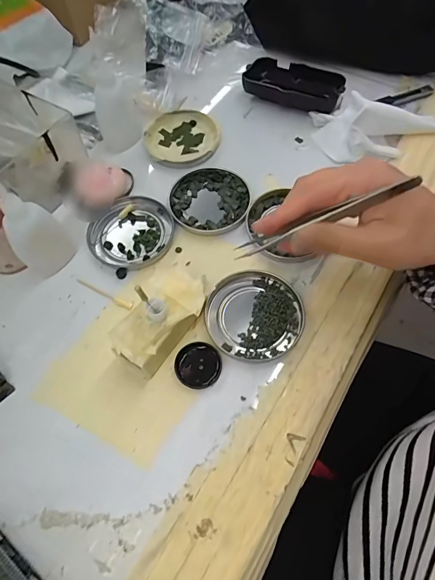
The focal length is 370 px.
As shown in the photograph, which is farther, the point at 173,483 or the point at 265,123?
the point at 265,123

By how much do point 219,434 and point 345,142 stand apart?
0.303 metres

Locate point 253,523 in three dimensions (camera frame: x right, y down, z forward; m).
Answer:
(0.024, 0.153, 0.241)

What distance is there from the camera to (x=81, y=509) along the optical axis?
0.250 meters

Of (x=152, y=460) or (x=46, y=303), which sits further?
(x=46, y=303)

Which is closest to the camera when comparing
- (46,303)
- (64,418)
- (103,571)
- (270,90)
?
(103,571)

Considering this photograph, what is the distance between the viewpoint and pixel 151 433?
269mm

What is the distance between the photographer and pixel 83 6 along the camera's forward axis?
47.9cm

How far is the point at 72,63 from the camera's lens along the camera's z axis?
472 millimetres

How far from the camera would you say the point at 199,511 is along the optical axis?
0.246m

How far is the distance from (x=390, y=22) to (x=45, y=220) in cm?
41.7

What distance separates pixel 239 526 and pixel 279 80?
0.452m

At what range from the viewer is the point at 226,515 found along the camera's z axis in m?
0.244

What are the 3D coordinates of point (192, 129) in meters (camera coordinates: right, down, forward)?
(-0.028, -0.180, 0.414)

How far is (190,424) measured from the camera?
10.71 inches

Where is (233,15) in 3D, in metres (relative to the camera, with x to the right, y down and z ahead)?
(0.021, -0.360, 0.484)

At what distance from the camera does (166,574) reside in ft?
0.756

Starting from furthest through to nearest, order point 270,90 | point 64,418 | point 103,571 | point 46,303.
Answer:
point 270,90 → point 46,303 → point 64,418 → point 103,571

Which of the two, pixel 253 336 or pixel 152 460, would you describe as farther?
pixel 253 336

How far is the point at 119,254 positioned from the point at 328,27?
355 millimetres

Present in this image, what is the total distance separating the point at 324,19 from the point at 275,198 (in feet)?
0.767

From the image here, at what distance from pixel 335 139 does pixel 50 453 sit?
38.4 cm

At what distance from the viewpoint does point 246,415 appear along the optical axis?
0.273 metres
